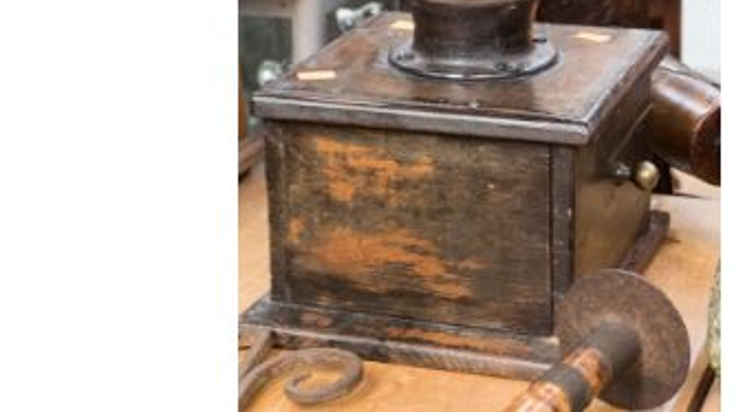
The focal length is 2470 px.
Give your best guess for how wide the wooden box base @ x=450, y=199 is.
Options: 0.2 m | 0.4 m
0.2 m

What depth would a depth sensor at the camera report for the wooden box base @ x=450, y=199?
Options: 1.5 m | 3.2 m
1.5 m

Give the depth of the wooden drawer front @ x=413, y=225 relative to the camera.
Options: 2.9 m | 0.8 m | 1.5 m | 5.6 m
1.5 m

